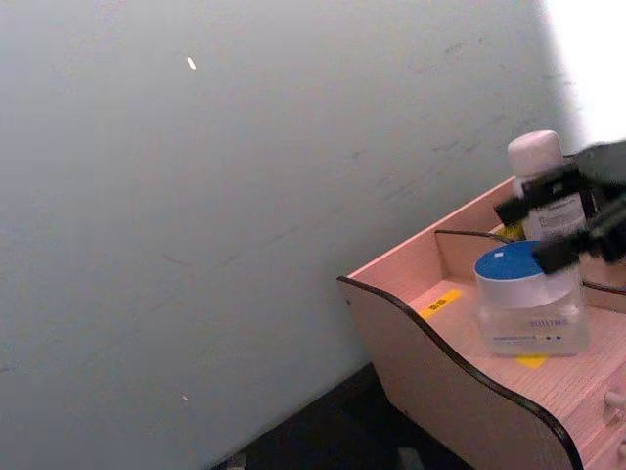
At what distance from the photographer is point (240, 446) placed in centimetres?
43.1

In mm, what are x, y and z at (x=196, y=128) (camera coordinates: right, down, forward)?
(-105, -89, 341)

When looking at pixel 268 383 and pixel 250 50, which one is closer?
pixel 250 50

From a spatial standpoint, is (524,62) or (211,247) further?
(524,62)

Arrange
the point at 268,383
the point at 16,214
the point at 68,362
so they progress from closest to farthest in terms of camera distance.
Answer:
the point at 16,214
the point at 68,362
the point at 268,383

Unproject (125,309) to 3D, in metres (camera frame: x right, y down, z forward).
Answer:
(-0.176, 0.075, 0.357)

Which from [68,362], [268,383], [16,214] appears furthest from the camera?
[268,383]

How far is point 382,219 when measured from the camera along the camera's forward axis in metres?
0.425

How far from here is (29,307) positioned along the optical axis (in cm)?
33.0

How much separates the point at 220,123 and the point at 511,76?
13.03 inches

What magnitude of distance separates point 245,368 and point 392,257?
0.196 metres

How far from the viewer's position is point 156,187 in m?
0.341

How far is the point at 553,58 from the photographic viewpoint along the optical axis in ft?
1.473

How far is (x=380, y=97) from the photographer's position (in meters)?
0.390

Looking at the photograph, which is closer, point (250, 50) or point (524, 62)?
point (250, 50)

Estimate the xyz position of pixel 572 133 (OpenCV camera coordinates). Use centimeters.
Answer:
(32.8, -12.1, 48.5)

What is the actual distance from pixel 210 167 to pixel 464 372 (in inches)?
10.41

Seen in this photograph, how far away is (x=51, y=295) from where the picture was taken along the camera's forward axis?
0.333 meters

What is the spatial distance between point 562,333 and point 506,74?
29.6 cm

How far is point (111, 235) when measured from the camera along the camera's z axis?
33.8 cm

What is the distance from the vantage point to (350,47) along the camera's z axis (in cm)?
36.9

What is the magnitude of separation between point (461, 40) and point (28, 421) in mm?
565

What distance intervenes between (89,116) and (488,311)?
36.2 cm
